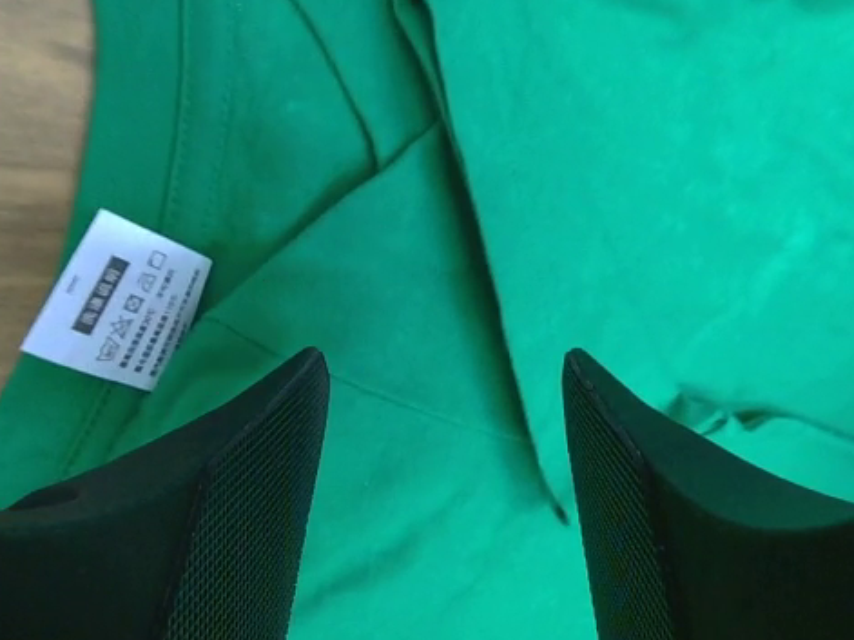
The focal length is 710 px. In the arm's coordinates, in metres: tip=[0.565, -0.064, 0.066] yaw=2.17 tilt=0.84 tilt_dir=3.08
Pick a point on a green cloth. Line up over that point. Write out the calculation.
Green cloth: pixel (680, 102)
Spot straight below the gripper: (358, 316)
Error right in the image ≈ 0.114 m
Error up in the image ≈ 0.052 m
Image right, in the arm's axes = (cos(yaw), sin(yaw)) = (cos(2.17), sin(2.17)) = (-0.564, 0.826)
Image up, in the arm's axes = (-sin(yaw), cos(yaw)) = (-0.826, -0.564)
Move = error right · image right + error up · image up = 0.114 · (-0.564, 0.826) + 0.052 · (-0.826, -0.564) = (-0.107, 0.065) m
Goal = tip + move = (0.565, -0.064) + (-0.107, 0.065) = (0.458, 0.001) m
Length of the move = √((-0.107)² + 0.065²) = 0.125 m
Lined up to begin with (within 0.02 m)? 0.125 ≥ 0.02, so no
